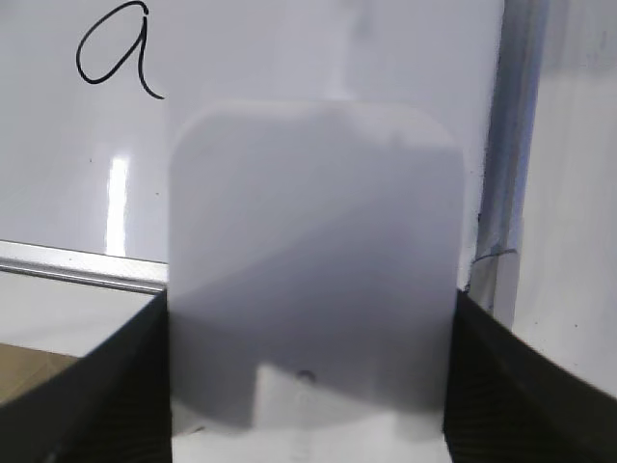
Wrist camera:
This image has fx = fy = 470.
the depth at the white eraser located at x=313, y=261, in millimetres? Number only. 113
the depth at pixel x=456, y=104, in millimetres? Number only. 223
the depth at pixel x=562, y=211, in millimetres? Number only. 226
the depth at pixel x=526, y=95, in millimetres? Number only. 219
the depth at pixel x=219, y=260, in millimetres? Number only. 114
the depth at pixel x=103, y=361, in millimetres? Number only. 85
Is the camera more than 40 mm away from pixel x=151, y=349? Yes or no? Yes.
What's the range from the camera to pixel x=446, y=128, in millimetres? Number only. 225
